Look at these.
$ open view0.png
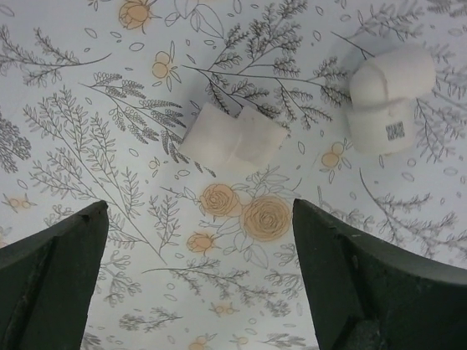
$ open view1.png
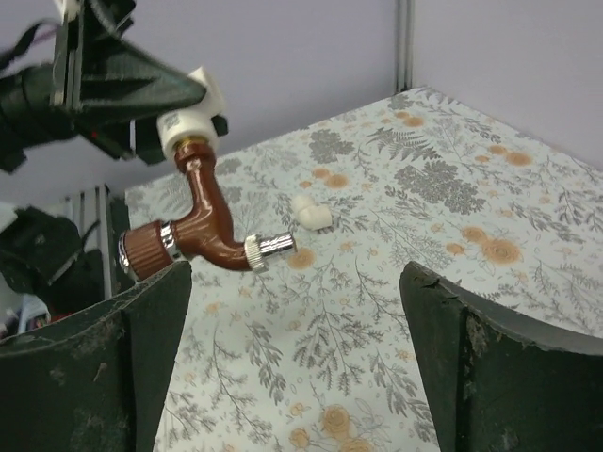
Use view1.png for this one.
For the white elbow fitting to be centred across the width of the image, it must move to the right.
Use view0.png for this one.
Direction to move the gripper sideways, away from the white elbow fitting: left.
